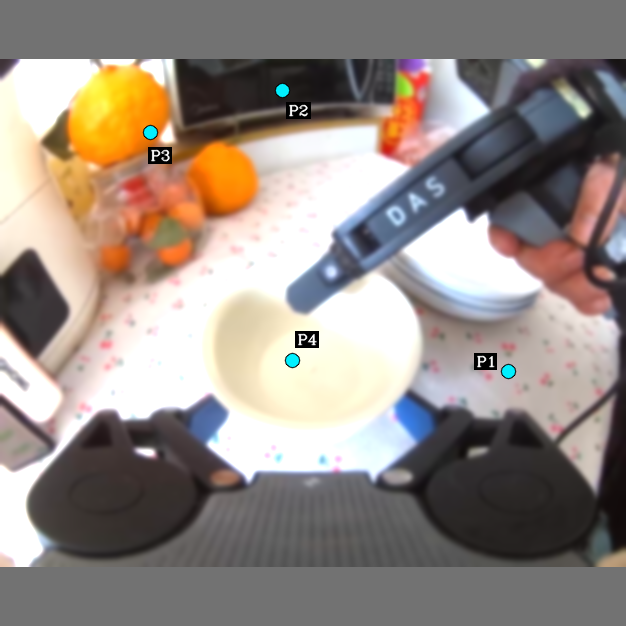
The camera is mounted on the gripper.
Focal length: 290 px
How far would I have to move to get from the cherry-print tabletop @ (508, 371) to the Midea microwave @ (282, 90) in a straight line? 18.3 in
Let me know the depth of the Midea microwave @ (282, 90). 13.2 in
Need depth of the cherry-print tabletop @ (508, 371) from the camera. 7.1 in
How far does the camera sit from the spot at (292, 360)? 6.6 in
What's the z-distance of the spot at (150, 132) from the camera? 6.7 in
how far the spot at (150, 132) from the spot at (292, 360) 8.3 in
